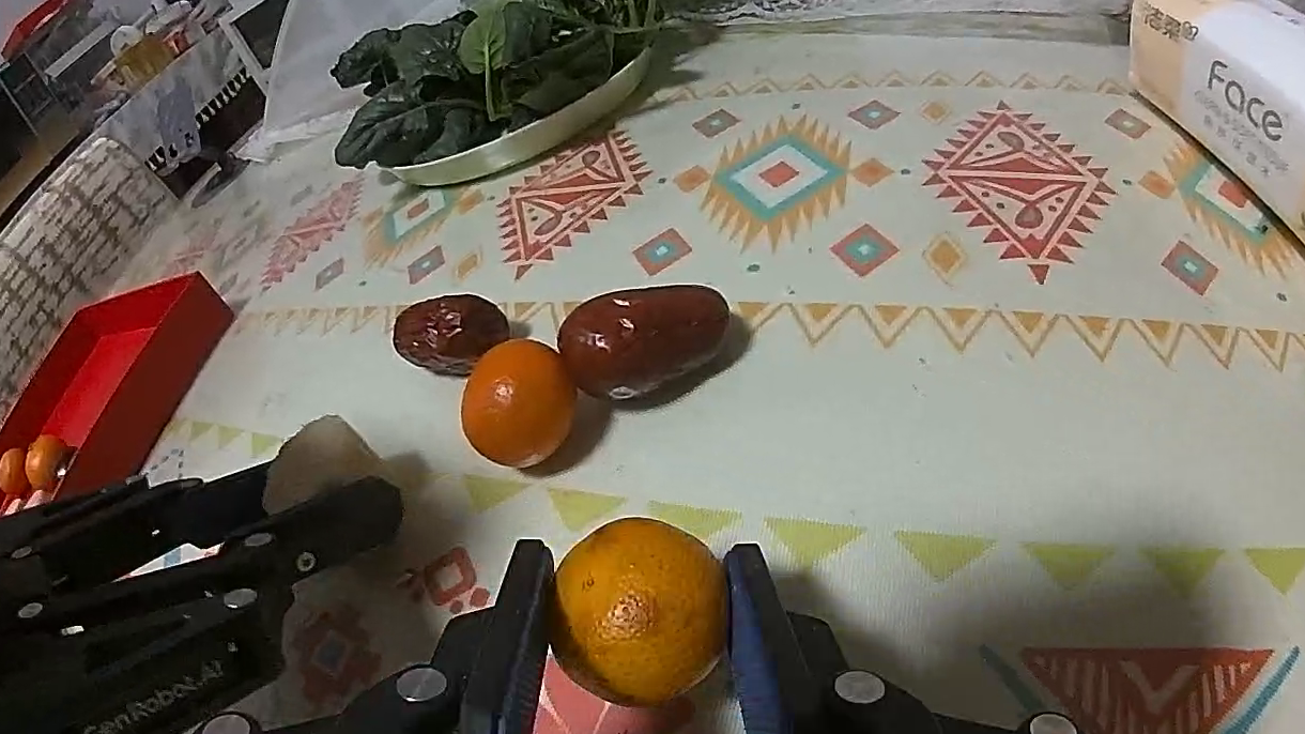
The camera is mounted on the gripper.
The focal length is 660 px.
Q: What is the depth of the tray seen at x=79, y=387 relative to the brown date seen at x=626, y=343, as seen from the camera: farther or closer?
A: farther
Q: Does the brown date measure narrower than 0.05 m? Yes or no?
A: yes
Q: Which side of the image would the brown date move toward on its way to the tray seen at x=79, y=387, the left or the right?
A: left
